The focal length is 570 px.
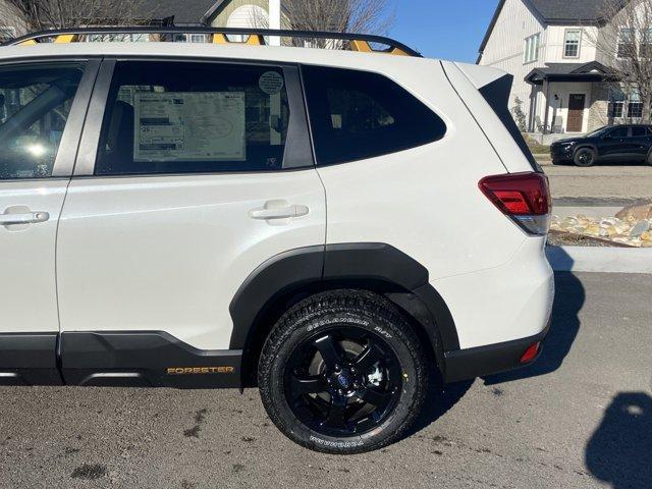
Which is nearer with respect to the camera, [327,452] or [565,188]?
[327,452]

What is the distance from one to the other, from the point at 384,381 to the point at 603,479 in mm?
1136

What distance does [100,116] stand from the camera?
2.66 meters

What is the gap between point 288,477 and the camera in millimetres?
2711

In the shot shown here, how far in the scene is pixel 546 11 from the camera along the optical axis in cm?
3231

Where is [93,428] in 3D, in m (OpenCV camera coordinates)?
(-1.26, 1.00, 3.09)

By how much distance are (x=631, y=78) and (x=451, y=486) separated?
30.1 meters

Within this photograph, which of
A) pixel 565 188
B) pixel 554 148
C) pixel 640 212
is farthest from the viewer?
pixel 554 148

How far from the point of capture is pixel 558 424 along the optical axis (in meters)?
3.19

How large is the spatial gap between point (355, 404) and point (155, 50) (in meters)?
2.01

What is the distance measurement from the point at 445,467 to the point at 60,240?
2.12 m

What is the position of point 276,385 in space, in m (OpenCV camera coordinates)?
(-0.24, 0.68, 2.73)

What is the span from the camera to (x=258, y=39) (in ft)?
9.80

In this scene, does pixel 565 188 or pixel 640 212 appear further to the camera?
pixel 565 188

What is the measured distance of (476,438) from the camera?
10.0 ft

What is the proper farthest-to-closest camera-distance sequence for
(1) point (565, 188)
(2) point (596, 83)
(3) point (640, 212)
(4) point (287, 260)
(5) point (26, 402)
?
(2) point (596, 83), (1) point (565, 188), (3) point (640, 212), (5) point (26, 402), (4) point (287, 260)

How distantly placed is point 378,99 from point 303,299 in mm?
1059

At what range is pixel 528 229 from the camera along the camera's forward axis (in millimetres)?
2689

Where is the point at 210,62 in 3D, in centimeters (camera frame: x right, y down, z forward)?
(-56, -88, 275)

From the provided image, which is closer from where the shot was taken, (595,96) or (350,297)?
(350,297)

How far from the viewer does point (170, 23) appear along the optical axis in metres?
3.78

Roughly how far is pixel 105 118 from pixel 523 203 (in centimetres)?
200

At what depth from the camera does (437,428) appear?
124 inches
